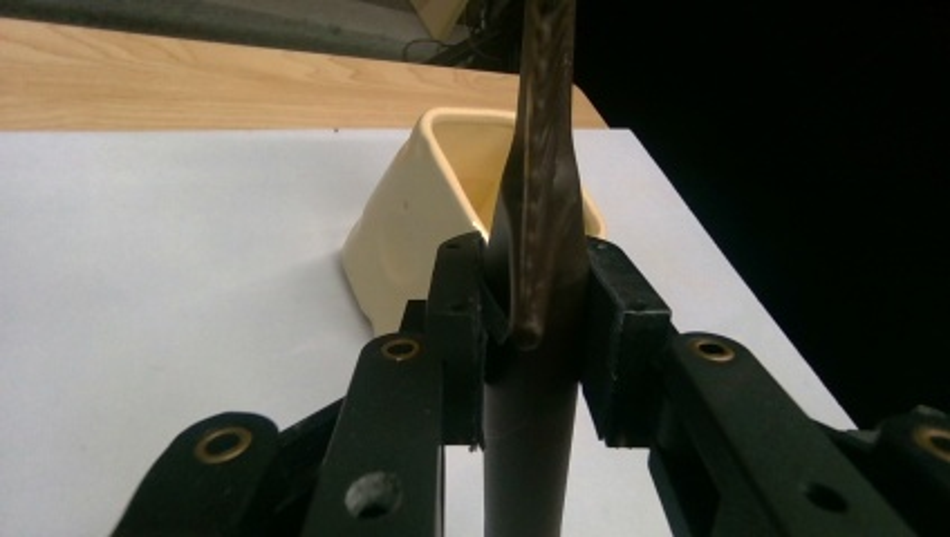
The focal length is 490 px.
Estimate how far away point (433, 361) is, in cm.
7.2
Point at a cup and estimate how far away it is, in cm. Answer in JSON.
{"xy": [449, 202], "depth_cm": 19.2}
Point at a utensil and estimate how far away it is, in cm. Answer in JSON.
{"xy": [538, 224], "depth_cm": 8.1}
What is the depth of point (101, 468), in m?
0.177
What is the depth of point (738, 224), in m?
1.144
